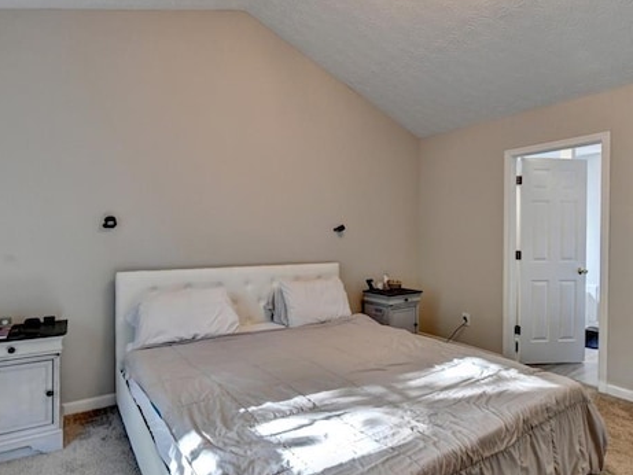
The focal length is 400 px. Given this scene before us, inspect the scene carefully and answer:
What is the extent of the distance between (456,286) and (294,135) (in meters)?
2.34

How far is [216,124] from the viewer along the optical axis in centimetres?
326

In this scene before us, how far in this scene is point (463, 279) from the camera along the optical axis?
4366 millimetres

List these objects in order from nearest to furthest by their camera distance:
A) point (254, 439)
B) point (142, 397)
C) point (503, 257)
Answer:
point (254, 439)
point (142, 397)
point (503, 257)

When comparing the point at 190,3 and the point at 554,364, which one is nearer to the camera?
the point at 190,3

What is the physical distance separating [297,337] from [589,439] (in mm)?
1663

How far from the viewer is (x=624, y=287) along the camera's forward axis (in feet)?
10.7

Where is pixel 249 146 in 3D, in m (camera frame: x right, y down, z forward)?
(-0.60, -0.80, 3.45)

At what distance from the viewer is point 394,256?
455cm

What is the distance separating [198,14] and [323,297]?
2528 mm

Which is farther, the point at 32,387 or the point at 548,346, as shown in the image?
the point at 548,346

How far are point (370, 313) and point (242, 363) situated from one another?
208cm

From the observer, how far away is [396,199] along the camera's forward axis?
4.56 metres

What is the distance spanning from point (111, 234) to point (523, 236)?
363 centimetres

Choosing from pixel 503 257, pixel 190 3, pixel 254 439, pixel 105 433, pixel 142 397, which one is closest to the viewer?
pixel 254 439

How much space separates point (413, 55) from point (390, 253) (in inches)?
80.1

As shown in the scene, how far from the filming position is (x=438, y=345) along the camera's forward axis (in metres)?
2.68

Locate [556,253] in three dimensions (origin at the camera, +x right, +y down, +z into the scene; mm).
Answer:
(2256, 142, 4046)

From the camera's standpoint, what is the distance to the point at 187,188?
315 centimetres

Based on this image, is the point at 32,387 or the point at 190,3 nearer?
the point at 32,387

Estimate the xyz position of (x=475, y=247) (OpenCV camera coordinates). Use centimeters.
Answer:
(159, 10, 424)

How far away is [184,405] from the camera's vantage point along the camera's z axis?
174 centimetres

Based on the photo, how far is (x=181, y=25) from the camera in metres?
3.06
